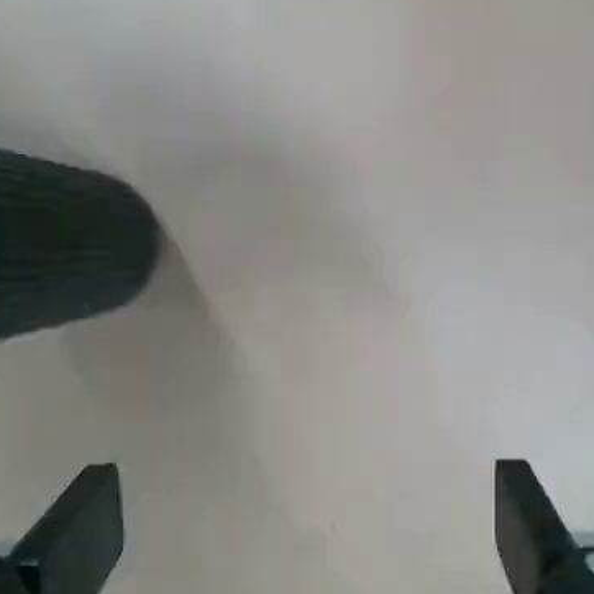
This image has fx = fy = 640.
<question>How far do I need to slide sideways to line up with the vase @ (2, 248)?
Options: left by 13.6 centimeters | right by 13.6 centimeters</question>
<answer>left by 13.6 centimeters</answer>
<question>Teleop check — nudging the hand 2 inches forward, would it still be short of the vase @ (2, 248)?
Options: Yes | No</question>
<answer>Yes</answer>
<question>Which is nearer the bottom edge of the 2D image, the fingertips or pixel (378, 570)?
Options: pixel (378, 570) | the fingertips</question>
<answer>pixel (378, 570)</answer>
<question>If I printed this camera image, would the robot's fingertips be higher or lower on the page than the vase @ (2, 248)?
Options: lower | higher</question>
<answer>lower</answer>
